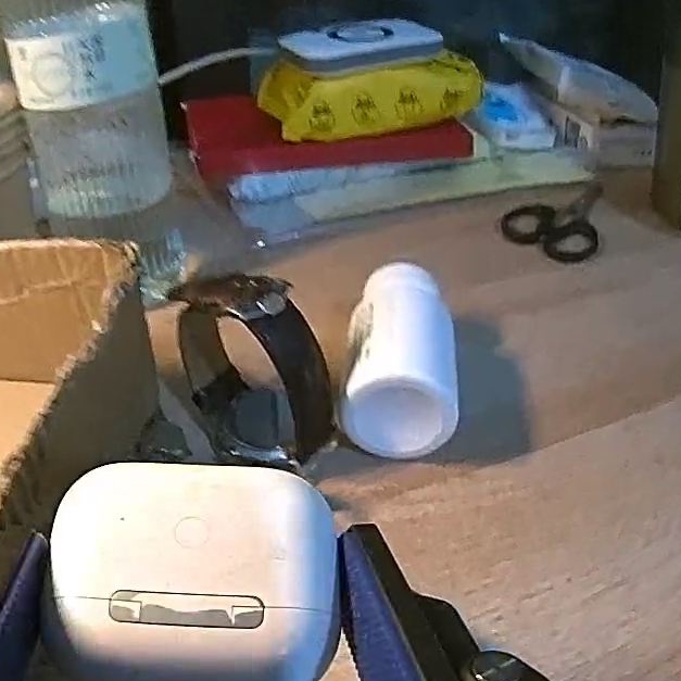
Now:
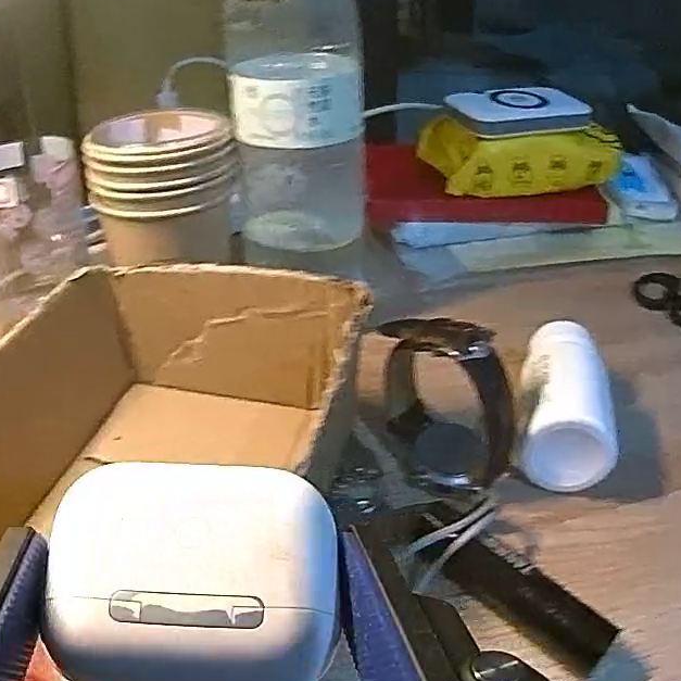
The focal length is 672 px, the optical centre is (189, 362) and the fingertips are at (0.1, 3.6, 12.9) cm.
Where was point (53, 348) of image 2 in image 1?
out of view
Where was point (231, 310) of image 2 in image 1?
[14, 288]
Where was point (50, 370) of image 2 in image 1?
out of view
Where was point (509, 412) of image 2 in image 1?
[321, 372]
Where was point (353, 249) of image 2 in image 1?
[169, 209]
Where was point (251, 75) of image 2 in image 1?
[20, 36]
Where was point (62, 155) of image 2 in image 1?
out of view
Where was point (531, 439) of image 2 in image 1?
[350, 401]
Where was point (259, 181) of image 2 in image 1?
[46, 148]
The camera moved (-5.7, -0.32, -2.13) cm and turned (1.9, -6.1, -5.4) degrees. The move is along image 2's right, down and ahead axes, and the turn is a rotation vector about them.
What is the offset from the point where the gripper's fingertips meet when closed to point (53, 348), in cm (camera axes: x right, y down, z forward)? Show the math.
Same point in image 1: out of view, so can't triangulate
Depth by eye ≈ 27.7 cm
Right of the camera = (x − centre x) × depth / focal length = (53 − 189) × 27.7 / 672 = -5.6 cm
Down from the camera = (y − centre y) × depth / focal length = (348 − 362) × 27.7 / 672 = -0.6 cm
From the fingertips = (right, down, depth) − fingertips = (-5.6, -0.6, 27.7) − (0.1, 3.6, 12.9) = (-5.7, -4.2, 14.8) cm
Between the fingers? no
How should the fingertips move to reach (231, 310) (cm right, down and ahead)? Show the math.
Same point in image 1: (14, 288)
Lens distortion: small
Without the rotation = (14, 288) rotated by (-1.9, 6.1, 5.4) degrees = (95, 299)
Parallax in x = 95 − 231 = -136 px
Pixels from centre = 95 − 189 = -94 px
Depth = (focal length × move right − pixels from centre × move ahead) / parallax = (672 × (-5.7) − (-94) × (-2.13)) / (-136) = (-3830.4 − 200.22) / (-136) = -4030.62 / (-136) = 29.6 cm
Right of the camera = (x − centre x) × depth / focal length = (231 − 189) × 29.6 / 672 = 1.9 cm
Down from the camera = (y − centre y) × depth / focal length = (310 − 362) × 29.6 / 672 = -2.3 cm
From the fingertips = (right, down, depth) − fingertips = (1.9, -2.3, 29.6) − (0.1, 3.6, 12.9) = (1.8, -5.9, 16.7) cm
Between the fingers? no
